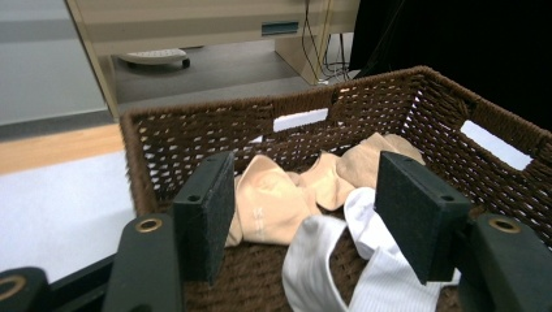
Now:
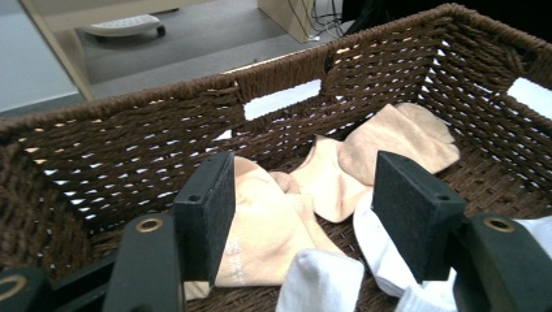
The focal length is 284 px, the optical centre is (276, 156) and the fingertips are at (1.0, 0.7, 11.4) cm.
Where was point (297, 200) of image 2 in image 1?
[304, 192]
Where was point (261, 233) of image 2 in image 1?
[278, 208]
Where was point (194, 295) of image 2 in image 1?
[229, 243]
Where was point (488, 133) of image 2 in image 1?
[449, 159]
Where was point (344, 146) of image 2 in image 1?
[341, 159]
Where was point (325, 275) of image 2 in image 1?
[322, 225]
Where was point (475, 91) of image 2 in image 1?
[440, 128]
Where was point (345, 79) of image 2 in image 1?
[345, 111]
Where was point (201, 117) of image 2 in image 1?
[244, 124]
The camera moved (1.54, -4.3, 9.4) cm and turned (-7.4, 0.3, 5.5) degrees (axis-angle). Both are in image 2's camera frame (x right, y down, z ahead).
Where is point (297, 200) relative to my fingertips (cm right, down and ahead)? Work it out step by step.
In image 1: (304, 192)
Lens distortion: small
With the camera's turn undone = (304, 192) rotated by (7.4, -0.3, -5.5) degrees = (304, 152)
Shift in y = 152 - 200 = -48 px
Pixels from centre = 152 - 156 = -4 px
Depth = (focal length * move down - pixels from centre * move ahead) / shift = (284 * (-4.3) - (-4) * 9.4) / (-48) = (-1221.2 - (-37.6)) / (-48) = -1183.6 / (-48) = 24.7 cm
Right of the camera = (x - centre x) * depth / focal length = (297 - 276) * 24.7 / 284 = 1.8 cm
Down from the camera = (y - centre y) * depth / focal length = (200 - 156) * 24.7 / 284 = 3.8 cm
From the fingertips = (right, down, depth) - fingertips = (1.8, 3.8, 24.7) - (1.0, 0.7, 11.4) = (0.8, 3.1, 13.3) cm
Would the fingertips close on that exact spot? no
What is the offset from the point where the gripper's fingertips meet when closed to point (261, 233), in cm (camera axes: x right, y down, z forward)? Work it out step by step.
In image 1: (278, 208)
Lens distortion: small
With the camera's turn undone = (278, 208) rotated by (7.4, -0.3, -5.5) degrees = (280, 170)
Shift in y = 170 - 233 = -63 px
Pixels from centre = 170 - 156 = 14 px
Depth = (focal length * move down - pixels from centre * move ahead) / shift = (284 * (-4.3) - 14 * 9.4) / (-63) = (-1221.2 - 131.6) / (-63) = -1352.8 / (-63) = 21.5 cm
Right of the camera = (x - centre x) * depth / focal length = (261 - 276) * 21.5 / 284 = -1.1 cm
Down from the camera = (y - centre y) * depth / focal length = (233 - 156) * 21.5 / 284 = 5.8 cm
From the fingertips = (right, down, depth) - fingertips = (-1.1, 5.8, 21.5) - (1.0, 0.7, 11.4) = (-2.1, 5.1, 10.1) cm
Would the fingertips close on that exact spot? no
